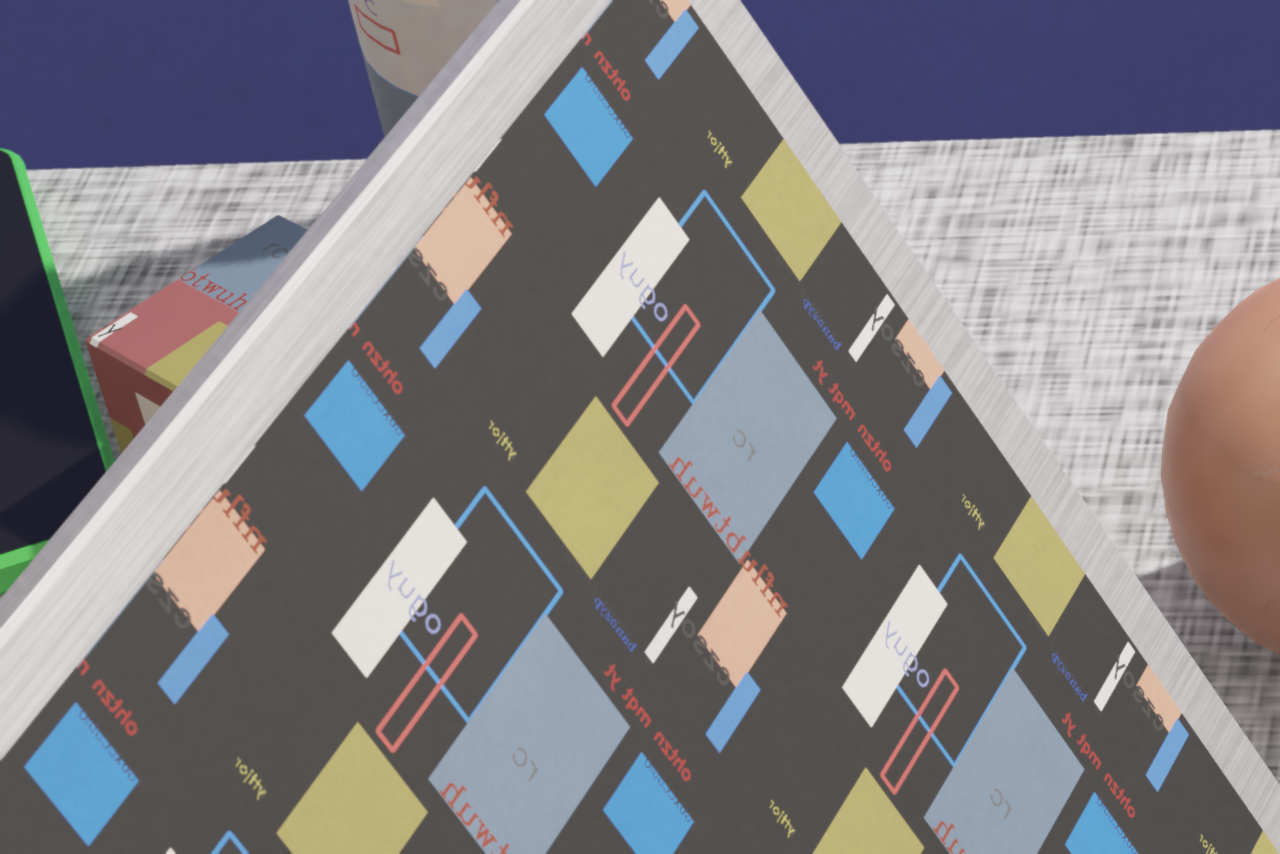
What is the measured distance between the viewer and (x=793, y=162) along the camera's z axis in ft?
1.979

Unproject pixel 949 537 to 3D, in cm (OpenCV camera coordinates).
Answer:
(4.1, 1.5, 60.9)

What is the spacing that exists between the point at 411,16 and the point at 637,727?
0.917ft

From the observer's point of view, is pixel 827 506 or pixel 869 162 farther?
pixel 869 162

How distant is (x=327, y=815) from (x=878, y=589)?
105 millimetres

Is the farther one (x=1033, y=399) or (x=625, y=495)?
(x=1033, y=399)

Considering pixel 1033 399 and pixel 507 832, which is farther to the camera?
pixel 1033 399

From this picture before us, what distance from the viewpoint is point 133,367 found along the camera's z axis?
2.641 ft

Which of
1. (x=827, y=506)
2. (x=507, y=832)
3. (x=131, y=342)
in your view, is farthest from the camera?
(x=131, y=342)

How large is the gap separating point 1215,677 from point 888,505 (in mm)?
162

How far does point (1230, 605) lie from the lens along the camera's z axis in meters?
0.721

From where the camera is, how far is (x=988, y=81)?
99.4 cm

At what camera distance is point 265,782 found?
512 mm

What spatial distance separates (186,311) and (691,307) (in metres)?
0.248

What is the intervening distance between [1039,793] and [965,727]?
1.6cm

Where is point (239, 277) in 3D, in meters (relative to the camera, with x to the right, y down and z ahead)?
(-0.071, -0.027, 0.820)

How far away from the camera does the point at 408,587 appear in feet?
1.756

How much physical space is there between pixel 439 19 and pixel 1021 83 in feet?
0.715

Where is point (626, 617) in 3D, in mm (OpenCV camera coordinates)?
(-2, 23, 561)

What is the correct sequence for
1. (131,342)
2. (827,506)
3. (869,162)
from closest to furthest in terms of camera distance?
1. (827,506)
2. (131,342)
3. (869,162)

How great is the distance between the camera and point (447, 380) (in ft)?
1.797

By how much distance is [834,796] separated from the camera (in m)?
0.581

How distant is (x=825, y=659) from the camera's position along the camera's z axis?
0.585 metres
